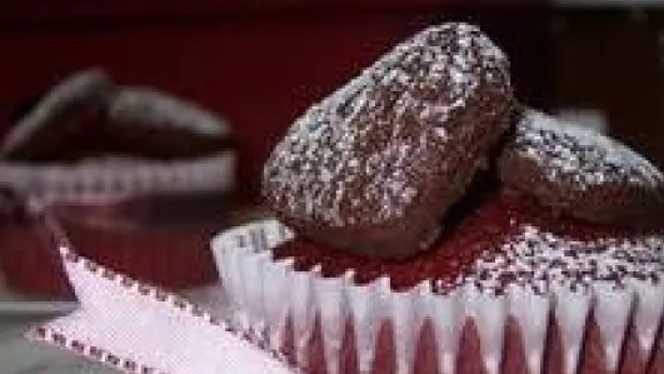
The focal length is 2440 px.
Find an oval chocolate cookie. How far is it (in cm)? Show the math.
Position in the image: (394, 145)
Opposite edges: (296, 230), (499, 50)
Span in the image = √((499 - 296)² + (230 - 50)²) = 271 px
True span ≈ 3.7 cm
Depth = focal length · true span / span in the image = 2440 · 3.7 / 271 = 33.3 cm
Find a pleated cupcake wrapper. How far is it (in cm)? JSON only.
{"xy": [498, 327], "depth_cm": 33.7}
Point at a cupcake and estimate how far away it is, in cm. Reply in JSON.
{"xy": [473, 293], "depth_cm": 33.5}
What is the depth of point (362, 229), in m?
0.334
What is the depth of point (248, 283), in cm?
36.1
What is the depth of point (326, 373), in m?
0.353
